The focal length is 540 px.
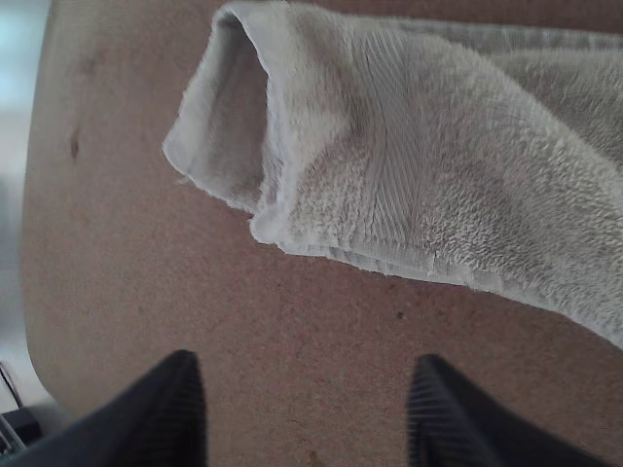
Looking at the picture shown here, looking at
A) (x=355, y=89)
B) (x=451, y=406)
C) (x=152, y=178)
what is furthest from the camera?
(x=152, y=178)

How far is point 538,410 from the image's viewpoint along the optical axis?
0.182m

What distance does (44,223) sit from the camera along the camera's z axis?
1.414 ft

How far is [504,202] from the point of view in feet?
0.507

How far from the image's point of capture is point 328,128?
184 millimetres

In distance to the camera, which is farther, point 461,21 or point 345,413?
point 345,413

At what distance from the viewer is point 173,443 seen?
0.260 feet

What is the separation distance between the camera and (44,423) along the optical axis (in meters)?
0.497

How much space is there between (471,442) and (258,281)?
21.2 centimetres

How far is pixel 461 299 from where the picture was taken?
20.2cm

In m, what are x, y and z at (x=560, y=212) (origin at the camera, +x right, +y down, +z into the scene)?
(0.072, -0.010, 0.144)

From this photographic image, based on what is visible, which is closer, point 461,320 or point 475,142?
point 475,142

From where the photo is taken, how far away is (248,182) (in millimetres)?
217

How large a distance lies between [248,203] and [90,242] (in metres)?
0.215

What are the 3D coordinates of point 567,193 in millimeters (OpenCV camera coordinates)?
(73, -15, 142)

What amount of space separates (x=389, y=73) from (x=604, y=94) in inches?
3.19

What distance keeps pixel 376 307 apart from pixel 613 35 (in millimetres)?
153

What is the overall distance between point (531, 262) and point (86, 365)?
0.368 m

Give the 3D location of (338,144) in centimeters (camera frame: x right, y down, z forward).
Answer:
(0.7, -3.5, 18.5)

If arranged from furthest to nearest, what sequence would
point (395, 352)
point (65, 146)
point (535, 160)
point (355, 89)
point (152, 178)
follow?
point (65, 146), point (152, 178), point (395, 352), point (355, 89), point (535, 160)

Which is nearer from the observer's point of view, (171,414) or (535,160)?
(171,414)

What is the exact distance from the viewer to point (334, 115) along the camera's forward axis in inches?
7.25

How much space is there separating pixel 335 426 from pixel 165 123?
7.90 inches
